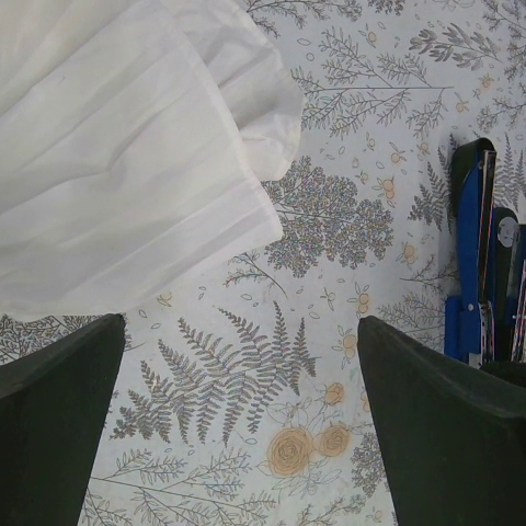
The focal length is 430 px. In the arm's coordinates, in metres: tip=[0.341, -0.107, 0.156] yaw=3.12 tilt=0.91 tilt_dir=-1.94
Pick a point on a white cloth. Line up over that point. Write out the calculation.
White cloth: pixel (77, 163)
Spot straight below the gripper: (162, 291)
Gap right in the image ~ -0.048 m
Gap up in the image ~ 0.072 m
Image right, in the arm's axes = (cos(yaw), sin(yaw)) = (cos(3.12), sin(3.12)) = (-1.000, 0.022)
Image up, in the arm's axes = (-sin(yaw), cos(yaw)) = (-0.022, -1.000)
Move = gap right * image right + gap up * image up = -0.048 * (-1.000, 0.022) + 0.072 * (-0.022, -1.000) = (0.046, -0.073) m
New position = tip + move = (0.341, -0.107) + (0.046, -0.073) = (0.387, -0.180) m
Length of the move = sqrt(0.046**2 + (-0.073)**2) = 0.086 m
Lined up to begin with (within 0.02 m)? 0.086 >= 0.02, so no
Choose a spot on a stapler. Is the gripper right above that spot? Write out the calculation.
Stapler: pixel (495, 247)
Spot straight below the gripper: (162, 291)
Gap right in the image ~ 0.303 m
Gap up in the image ~ 0.030 m
Image right, in the arm's axes = (cos(yaw), sin(yaw)) = (cos(3.12), sin(3.12)) = (-1.000, 0.022)
Image up, in the arm's axes = (-sin(yaw), cos(yaw)) = (-0.022, -1.000)
Move = gap right * image right + gap up * image up = 0.303 * (-1.000, 0.022) + 0.030 * (-0.022, -1.000) = (-0.304, -0.023) m
New position = tip + move = (0.341, -0.107) + (-0.304, -0.023) = (0.037, -0.130) m
Length of the move = sqrt((-0.304)**2 + (-0.023)**2) = 0.305 m
Lined up (within 0.02 m)? 0.305 >= 0.02, so no
